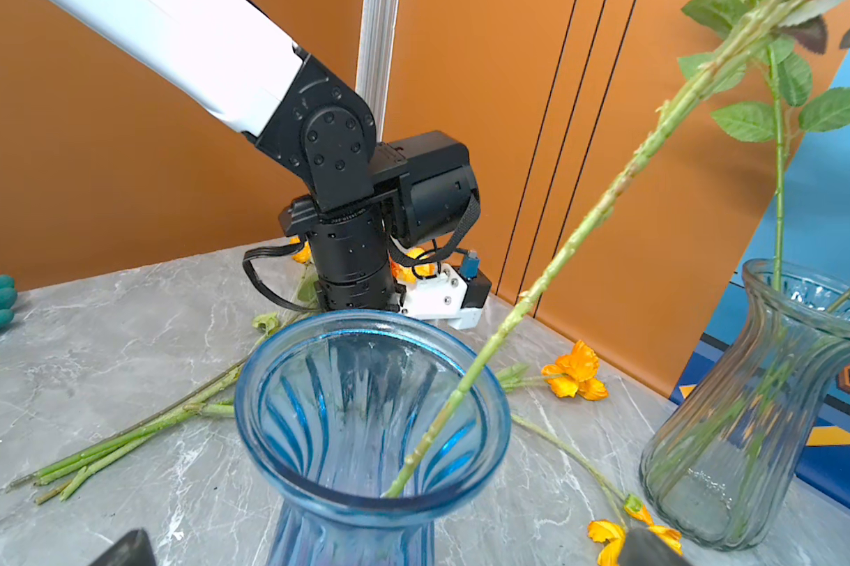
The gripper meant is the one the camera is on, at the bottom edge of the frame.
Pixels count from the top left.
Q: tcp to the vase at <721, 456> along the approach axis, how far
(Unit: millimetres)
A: 228 millimetres.
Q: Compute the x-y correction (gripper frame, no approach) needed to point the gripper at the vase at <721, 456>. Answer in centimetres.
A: 27.3 centimetres right and 20.2 centimetres down.
